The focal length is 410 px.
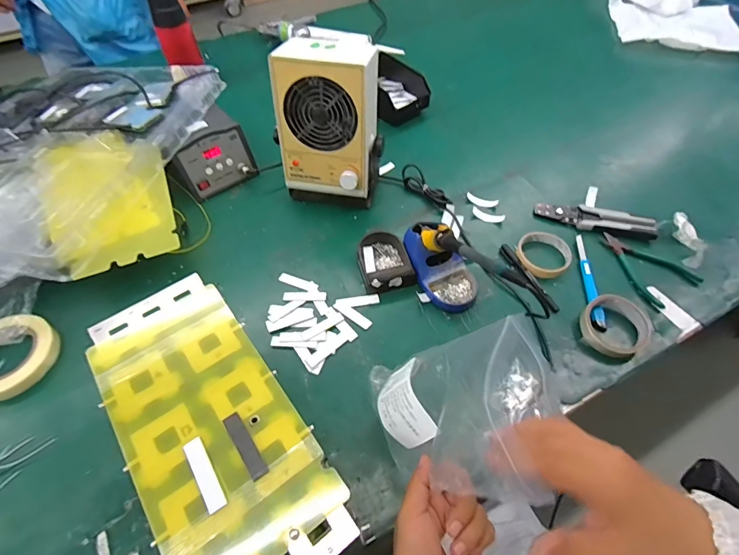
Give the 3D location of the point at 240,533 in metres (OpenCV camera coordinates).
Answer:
(-0.100, 0.200, 0.335)

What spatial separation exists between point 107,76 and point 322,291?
0.637 m

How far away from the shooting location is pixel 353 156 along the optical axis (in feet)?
2.078

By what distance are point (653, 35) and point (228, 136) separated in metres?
1.087

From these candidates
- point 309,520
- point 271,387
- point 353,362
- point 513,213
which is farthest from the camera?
point 513,213

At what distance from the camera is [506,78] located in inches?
38.86

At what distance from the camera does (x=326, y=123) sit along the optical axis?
617mm

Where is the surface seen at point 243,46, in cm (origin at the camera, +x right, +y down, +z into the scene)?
(-31.6, -58.3, 104.1)

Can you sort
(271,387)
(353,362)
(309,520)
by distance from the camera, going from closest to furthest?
1. (309,520)
2. (271,387)
3. (353,362)

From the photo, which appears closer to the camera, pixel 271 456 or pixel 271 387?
pixel 271 456

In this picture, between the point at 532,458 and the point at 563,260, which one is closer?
the point at 532,458

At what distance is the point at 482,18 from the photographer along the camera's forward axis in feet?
3.749

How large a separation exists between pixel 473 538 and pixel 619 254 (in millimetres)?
493

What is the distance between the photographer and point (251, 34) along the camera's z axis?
1.035 meters

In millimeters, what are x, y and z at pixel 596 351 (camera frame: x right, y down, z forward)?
(315, 102, 564)

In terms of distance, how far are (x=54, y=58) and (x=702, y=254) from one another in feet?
5.593

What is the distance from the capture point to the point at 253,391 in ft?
1.326

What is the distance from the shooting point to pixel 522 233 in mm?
690

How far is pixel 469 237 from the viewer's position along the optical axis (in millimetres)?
686

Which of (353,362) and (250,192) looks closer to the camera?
(353,362)

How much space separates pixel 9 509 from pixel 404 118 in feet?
2.775

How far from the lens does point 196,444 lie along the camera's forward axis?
376 mm

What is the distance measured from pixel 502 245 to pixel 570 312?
14.5 cm
